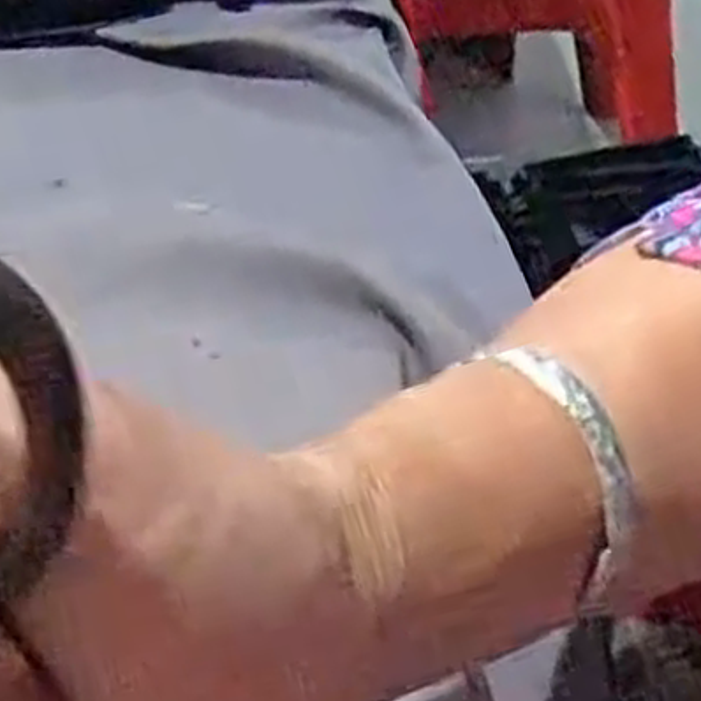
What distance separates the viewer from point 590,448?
0.240 m

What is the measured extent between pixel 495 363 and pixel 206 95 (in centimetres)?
28.4

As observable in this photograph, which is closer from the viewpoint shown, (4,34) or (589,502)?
(589,502)

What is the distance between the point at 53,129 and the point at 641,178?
1.778ft

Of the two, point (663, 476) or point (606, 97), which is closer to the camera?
point (663, 476)

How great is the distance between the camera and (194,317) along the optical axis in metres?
0.396

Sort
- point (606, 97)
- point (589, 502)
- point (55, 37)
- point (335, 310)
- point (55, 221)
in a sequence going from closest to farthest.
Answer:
point (589, 502)
point (335, 310)
point (55, 221)
point (55, 37)
point (606, 97)

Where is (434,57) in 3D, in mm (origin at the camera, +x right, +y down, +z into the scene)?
(74, -260, 1122)

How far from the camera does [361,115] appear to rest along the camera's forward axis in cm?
49.7

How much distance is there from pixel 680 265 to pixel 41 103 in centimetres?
30.2

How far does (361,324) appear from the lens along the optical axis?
15.65 inches

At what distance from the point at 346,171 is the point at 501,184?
46.3cm

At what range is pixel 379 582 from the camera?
19.1 cm

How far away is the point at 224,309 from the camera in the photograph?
396mm

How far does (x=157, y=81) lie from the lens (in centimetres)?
50.6

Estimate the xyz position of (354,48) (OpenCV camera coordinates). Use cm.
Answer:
(0.2, -12.7, 53.2)

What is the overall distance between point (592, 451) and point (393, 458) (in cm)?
5.2

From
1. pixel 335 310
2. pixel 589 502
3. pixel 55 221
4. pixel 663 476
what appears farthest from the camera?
pixel 55 221

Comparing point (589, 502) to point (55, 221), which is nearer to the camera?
point (589, 502)

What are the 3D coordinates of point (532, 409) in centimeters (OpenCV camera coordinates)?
(3.3, 1.1, 23.8)

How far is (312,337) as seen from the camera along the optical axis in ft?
1.291

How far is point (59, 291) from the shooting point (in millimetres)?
423

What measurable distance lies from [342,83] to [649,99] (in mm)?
971
